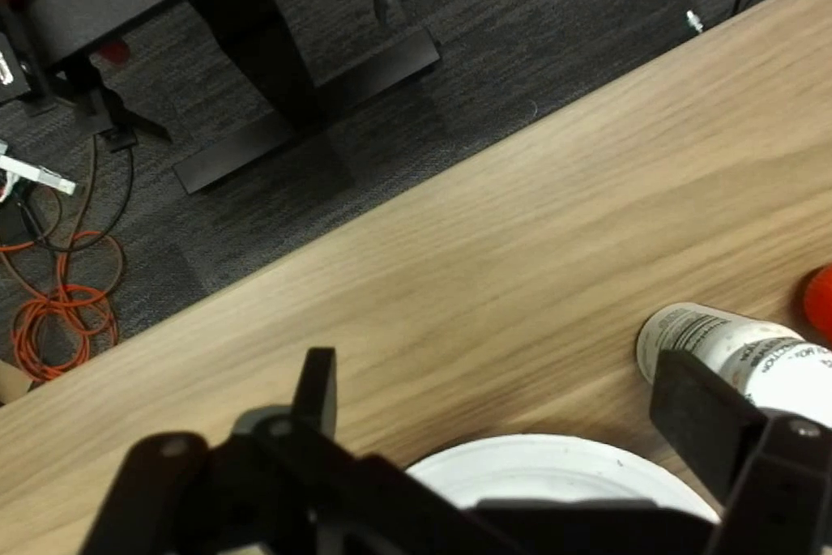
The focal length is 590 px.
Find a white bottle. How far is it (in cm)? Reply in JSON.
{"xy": [791, 375], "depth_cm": 20.7}
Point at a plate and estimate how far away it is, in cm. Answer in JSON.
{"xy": [528, 467], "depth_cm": 27.5}
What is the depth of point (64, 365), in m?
1.376
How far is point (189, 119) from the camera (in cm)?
132.1
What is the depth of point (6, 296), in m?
1.360
